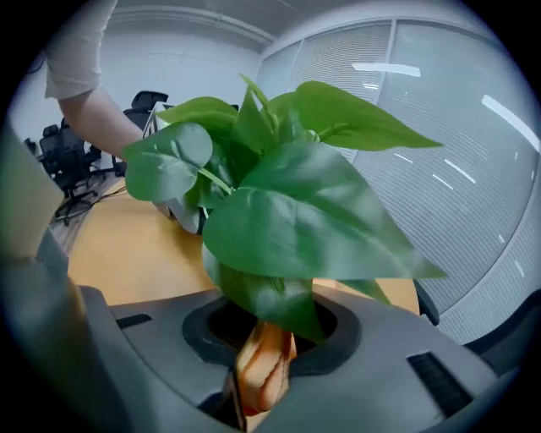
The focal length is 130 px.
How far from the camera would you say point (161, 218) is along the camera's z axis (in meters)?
0.188

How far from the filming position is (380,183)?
625 mm

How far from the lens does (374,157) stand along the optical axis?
63.4 centimetres

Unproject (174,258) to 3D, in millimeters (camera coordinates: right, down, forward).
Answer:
(-134, 58, 144)

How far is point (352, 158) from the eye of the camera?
73.9 cm

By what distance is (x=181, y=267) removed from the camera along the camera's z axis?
0.139 metres

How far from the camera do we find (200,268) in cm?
14.9

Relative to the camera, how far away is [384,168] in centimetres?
59.6

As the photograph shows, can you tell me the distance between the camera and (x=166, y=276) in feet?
0.397

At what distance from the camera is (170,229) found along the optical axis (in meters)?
0.178
